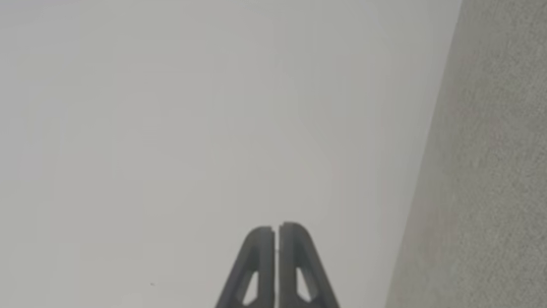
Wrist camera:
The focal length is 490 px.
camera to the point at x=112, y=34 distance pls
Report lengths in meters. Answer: 0.504 meters or so.
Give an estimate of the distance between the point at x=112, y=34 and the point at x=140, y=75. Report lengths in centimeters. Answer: Somewhere around 5.0 centimeters.
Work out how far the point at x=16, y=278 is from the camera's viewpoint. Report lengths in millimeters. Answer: I'd estimate 624 millimeters.
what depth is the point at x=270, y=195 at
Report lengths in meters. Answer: Depth: 0.601 meters.
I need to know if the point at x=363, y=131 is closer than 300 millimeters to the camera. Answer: nope
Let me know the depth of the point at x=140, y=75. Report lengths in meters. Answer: It's 0.524 meters away.
